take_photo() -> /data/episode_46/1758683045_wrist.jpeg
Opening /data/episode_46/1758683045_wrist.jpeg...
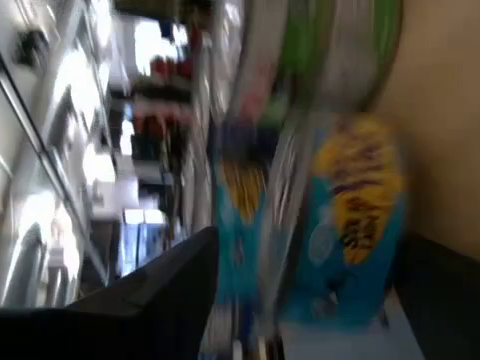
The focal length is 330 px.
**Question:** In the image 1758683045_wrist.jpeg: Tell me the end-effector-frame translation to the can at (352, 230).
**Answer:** 1.2 centimeters right, then 1.0 centimeters up, then 1.3 centimeters back

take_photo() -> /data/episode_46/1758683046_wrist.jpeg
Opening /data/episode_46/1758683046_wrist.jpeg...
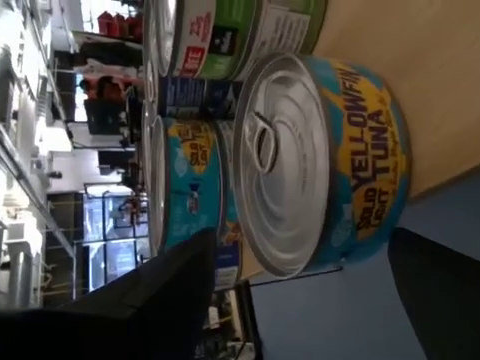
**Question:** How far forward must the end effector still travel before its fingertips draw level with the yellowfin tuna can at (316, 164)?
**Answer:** ~0.5 centimeters

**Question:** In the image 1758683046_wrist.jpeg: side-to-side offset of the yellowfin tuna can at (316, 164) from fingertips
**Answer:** 0.3 centimeters right

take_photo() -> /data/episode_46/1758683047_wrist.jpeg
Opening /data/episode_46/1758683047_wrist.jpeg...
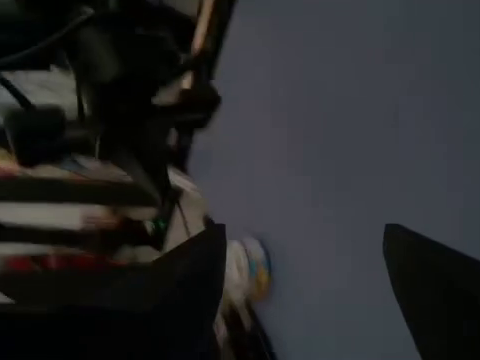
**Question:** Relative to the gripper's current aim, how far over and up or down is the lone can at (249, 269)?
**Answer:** 4.0 centimeters left, then 18.4 centimeters down

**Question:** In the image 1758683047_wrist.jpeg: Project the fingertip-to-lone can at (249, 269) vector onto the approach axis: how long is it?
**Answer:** ~23.8 centimeters

